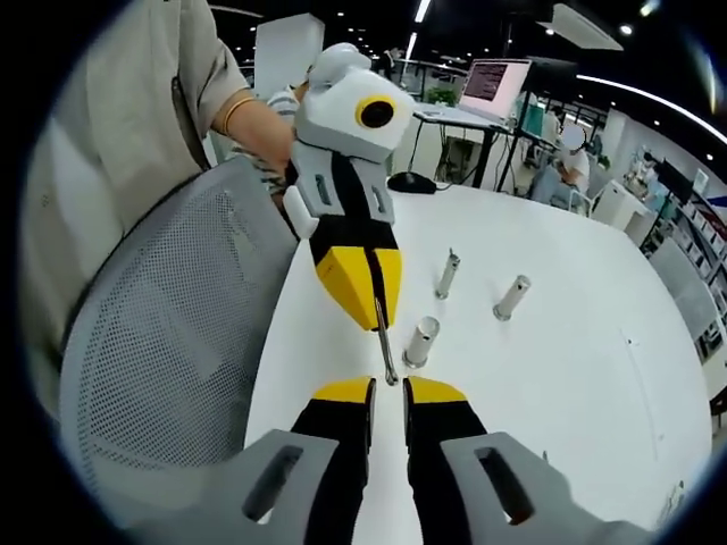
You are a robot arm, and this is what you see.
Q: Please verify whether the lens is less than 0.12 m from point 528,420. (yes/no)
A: no
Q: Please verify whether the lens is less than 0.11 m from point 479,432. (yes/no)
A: yes
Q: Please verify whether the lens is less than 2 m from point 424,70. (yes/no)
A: no
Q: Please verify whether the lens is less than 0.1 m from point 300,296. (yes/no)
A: no
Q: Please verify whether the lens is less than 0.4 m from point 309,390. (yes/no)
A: yes
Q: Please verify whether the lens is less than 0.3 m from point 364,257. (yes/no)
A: yes
